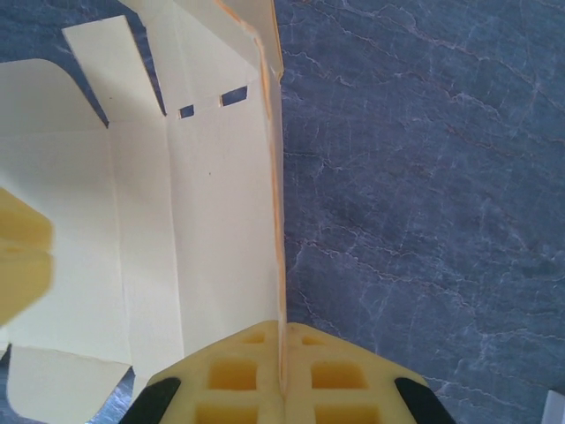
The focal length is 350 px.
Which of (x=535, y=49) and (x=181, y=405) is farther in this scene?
(x=535, y=49)

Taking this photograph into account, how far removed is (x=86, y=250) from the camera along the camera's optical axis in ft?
0.664

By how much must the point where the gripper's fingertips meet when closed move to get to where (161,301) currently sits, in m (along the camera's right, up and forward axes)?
(-0.069, -0.016, 0.096)

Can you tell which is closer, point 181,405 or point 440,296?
point 181,405

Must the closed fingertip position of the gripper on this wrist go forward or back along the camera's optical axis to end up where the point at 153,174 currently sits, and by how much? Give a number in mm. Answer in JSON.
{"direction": "forward", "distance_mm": 93}

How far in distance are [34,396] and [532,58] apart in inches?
17.04

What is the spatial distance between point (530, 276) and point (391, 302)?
107 millimetres

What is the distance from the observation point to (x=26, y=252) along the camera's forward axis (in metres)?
0.118

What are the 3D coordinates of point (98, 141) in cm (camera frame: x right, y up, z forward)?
(-10.8, 3.9, 19.6)

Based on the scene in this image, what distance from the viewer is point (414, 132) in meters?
0.265

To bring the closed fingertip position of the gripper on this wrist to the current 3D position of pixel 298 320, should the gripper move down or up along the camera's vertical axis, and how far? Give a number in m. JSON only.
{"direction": "down", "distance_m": 0.043}

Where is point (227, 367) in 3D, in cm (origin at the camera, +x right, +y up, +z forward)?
(-1.2, -3.3, 7.2)

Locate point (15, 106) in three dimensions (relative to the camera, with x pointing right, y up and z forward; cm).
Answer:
(-15.9, 6.0, 20.1)

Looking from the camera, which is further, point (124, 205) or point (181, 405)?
point (124, 205)

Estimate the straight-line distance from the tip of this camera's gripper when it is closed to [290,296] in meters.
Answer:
0.155

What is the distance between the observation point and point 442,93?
0.887 feet

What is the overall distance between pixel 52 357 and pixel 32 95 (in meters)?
0.161

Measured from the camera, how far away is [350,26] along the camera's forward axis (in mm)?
275

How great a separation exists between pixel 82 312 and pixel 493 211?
29.0cm

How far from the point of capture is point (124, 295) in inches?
7.81

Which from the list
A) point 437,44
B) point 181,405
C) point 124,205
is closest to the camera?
point 181,405

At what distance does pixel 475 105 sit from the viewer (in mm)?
270

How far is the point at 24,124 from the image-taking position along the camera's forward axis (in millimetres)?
202

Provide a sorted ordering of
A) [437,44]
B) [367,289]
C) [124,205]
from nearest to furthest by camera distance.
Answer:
[124,205] < [367,289] < [437,44]

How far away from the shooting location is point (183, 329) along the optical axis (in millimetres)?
187

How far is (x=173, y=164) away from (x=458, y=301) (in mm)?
217

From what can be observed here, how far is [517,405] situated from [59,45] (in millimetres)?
430
